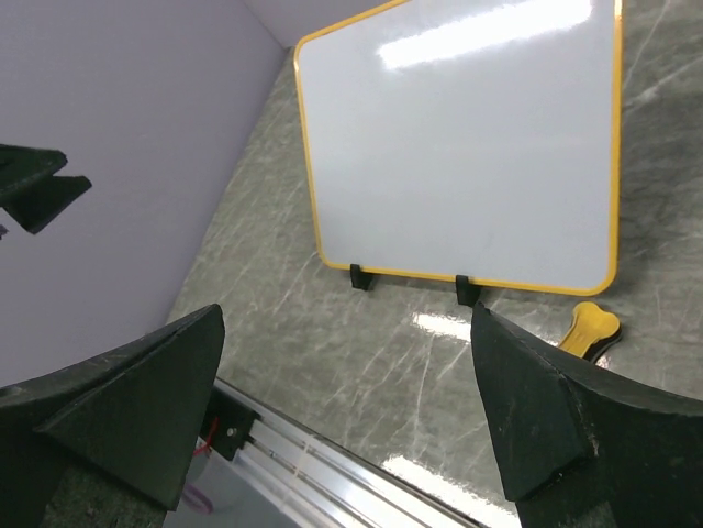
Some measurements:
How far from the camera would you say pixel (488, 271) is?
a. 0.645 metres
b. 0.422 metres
b
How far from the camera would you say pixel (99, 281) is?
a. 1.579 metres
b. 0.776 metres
b
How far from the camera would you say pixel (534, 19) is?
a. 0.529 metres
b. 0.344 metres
b
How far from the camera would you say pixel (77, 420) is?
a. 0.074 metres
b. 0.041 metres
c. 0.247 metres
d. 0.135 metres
a
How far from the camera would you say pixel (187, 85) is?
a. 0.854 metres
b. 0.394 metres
a
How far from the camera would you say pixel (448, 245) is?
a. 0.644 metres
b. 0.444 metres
b
